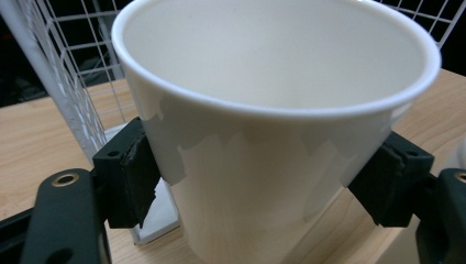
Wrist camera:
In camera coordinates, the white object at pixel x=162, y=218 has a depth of 0.195 meters.
